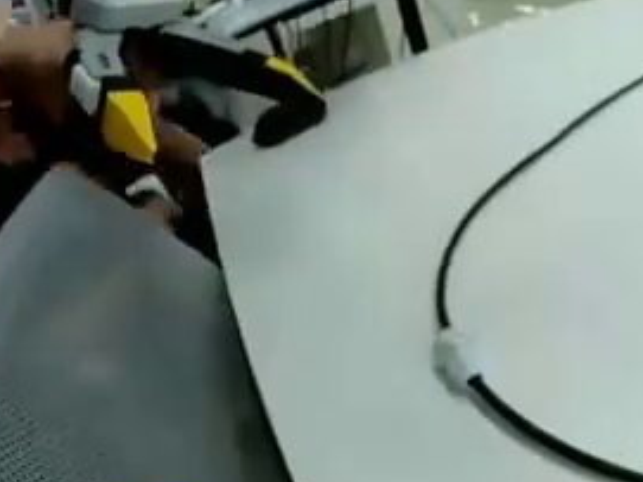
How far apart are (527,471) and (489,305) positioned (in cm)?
11.2

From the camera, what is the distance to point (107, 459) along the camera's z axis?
0.227 m

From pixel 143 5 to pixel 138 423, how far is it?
0.846 feet

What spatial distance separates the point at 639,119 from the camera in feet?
1.255

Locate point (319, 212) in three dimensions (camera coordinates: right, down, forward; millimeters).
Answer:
(-2, -25, 443)

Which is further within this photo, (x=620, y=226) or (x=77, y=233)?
(x=77, y=233)

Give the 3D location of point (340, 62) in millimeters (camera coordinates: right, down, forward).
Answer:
(60, -841, 2293)

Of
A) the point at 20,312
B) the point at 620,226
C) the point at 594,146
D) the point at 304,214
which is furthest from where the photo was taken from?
the point at 304,214

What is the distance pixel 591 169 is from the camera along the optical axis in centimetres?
35.0

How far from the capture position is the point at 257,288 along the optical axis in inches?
15.29

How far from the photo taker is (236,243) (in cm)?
45.5

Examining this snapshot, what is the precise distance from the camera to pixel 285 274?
1.273 ft

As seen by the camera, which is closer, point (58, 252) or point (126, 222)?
point (58, 252)

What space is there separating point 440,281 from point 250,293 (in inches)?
5.99

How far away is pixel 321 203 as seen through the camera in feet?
1.488

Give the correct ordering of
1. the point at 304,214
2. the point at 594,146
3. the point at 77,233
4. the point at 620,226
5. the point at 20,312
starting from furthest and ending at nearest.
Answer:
the point at 304,214
the point at 594,146
the point at 77,233
the point at 620,226
the point at 20,312

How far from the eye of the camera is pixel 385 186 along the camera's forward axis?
17.18 inches

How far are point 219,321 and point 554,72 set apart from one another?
1.480ft

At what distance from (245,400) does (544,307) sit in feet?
0.665

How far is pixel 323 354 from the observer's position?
306 mm

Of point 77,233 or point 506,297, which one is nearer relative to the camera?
point 506,297

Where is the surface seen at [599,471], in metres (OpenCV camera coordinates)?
(0.117, 0.103, 0.180)

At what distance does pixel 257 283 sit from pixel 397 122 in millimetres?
252
